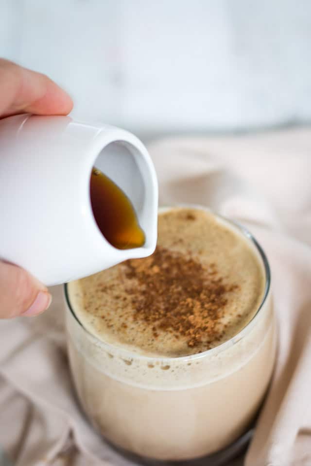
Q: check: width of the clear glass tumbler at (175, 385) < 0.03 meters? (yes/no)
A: no
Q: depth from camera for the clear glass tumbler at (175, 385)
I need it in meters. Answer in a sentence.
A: I'd say 0.310 meters.
